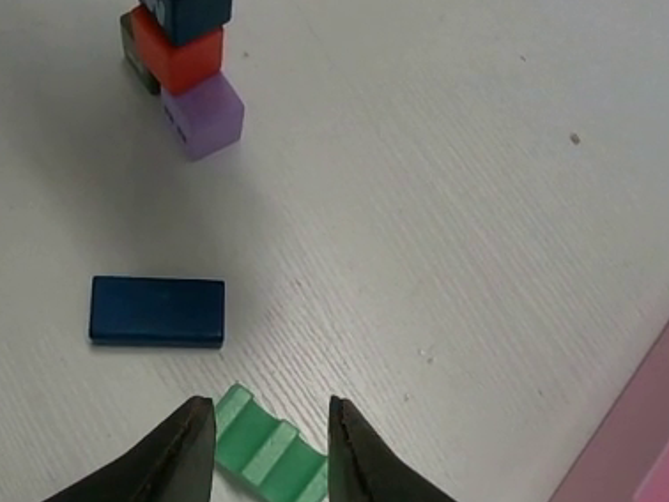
The width of the blue block seen at (135,311) is 3.0 centimetres.
The image puts the green block seen at (261,448) at a depth of 29.0 centimetres.
The longest side of the blue block seen at (135,311) is approximately 5.9 centimetres.
